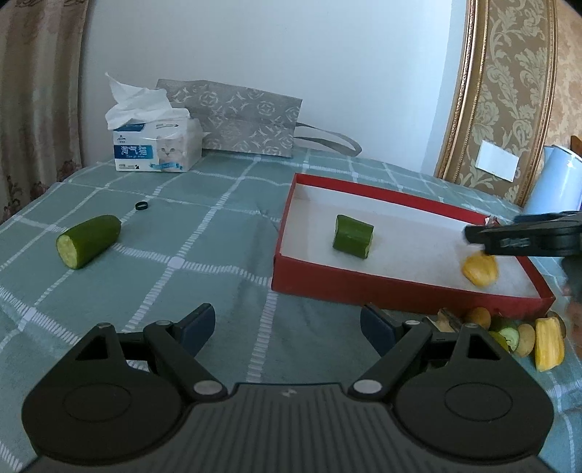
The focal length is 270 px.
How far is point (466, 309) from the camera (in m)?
0.20
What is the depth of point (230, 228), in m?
0.28
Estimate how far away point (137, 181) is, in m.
0.35
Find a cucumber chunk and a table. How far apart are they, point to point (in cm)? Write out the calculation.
Cucumber chunk: pixel (353, 237), depth ≈ 24.5 cm
Table: pixel (218, 233), depth ≈ 26.8 cm
Gap in the image plane ≈ 13.0 cm
Depth gap = 26.8 - 24.5 = 2.3 cm
Straight-line distance = √(gap in the image plane² + depth gap²) = √(13.0² + 2.3²) = 13.2 cm
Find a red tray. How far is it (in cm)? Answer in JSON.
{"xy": [400, 291], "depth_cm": 19.5}
